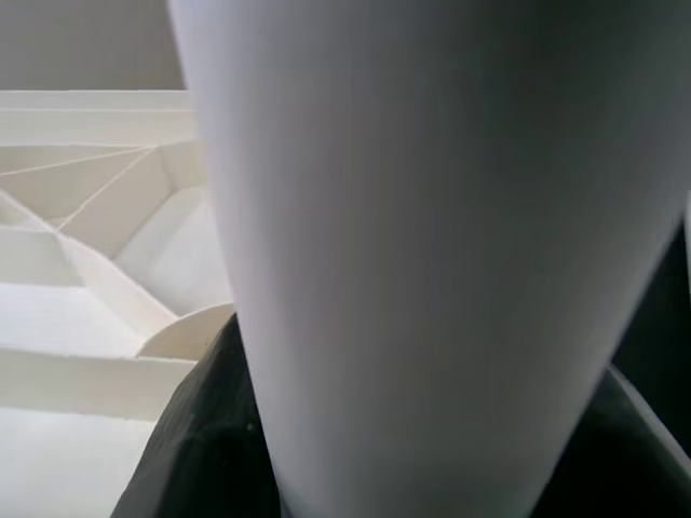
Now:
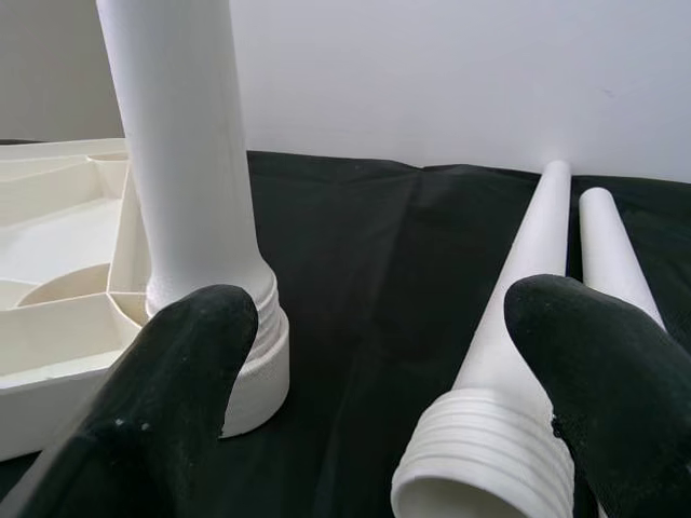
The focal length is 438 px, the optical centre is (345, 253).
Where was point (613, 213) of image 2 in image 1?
out of view
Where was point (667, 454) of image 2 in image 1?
on the gripper
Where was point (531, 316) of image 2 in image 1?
on the gripper
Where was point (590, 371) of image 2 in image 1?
on the gripper
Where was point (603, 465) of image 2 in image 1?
on the gripper
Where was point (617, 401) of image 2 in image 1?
on the gripper
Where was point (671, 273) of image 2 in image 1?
out of view
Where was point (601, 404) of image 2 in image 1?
on the gripper
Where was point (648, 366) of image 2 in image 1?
on the gripper
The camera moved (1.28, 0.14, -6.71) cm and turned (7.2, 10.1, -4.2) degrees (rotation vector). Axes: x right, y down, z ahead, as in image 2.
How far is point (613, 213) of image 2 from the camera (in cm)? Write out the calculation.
In image 1: out of view, so can't triangulate
Estimated depth ≈ 31.6 cm
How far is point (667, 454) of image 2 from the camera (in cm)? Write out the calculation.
In image 1: it moves with the camera, so can't triangulate
Estimated depth ≈ 5.7 cm
